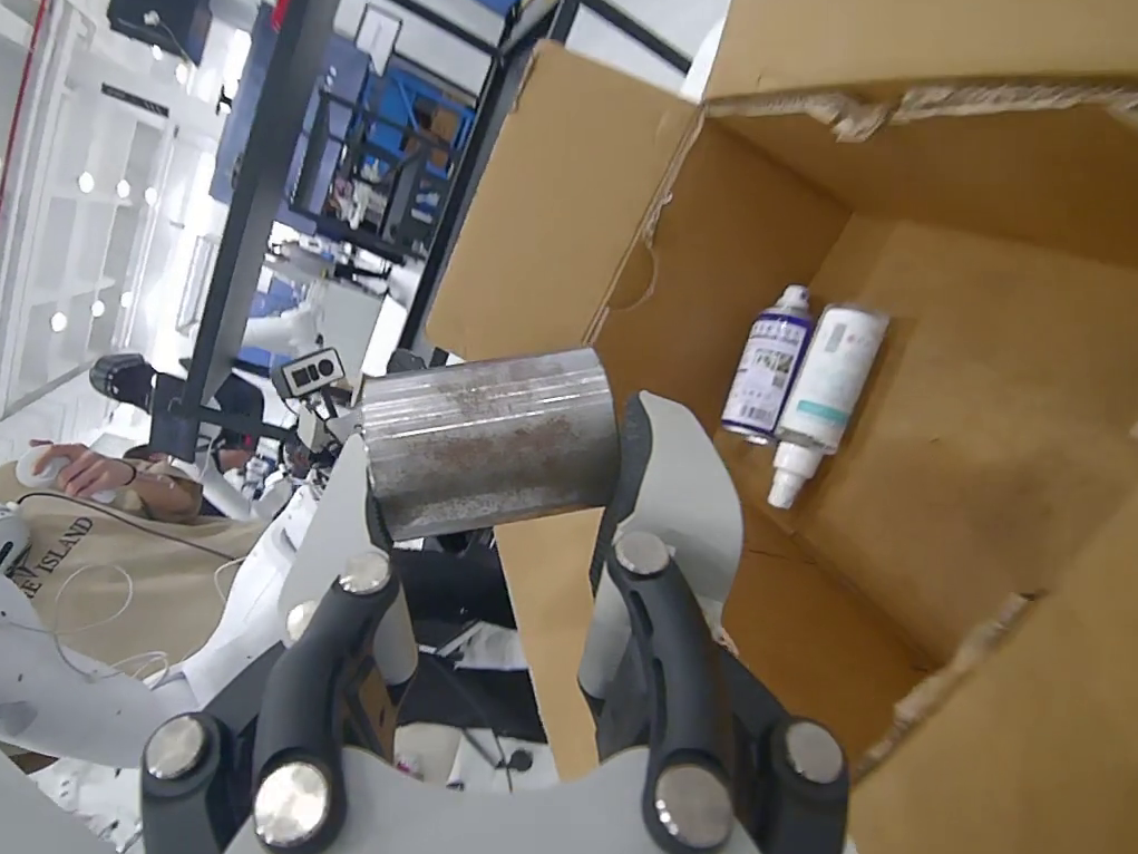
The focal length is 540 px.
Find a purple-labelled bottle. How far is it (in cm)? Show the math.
Pixel: (767, 364)
Opposite edges: (743, 436), (797, 284)
Apparent span = √((797 - 743)² + (436 - 284)²) = 161 px
Real span ≈ 12.0 cm
Distance = focal length × real span / apparent span = 540 × 12.0 / 161 = 40.2 cm
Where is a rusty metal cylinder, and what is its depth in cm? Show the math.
Pixel: (478, 434)
Opposite edges: (368, 463), (617, 421)
Apparent span = √((617 - 368)² + (463 - 421)²) = 253 px
Real span ≈ 4.9 cm
Distance = focal length × real span / apparent span = 540 × 4.9 / 253 = 10.5 cm
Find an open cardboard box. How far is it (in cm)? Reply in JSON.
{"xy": [991, 304], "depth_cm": 29.1}
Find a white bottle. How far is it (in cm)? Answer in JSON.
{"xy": [833, 375], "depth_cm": 34.5}
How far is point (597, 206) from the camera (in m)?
0.375
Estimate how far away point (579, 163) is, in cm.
37.0
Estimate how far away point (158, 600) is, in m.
0.770
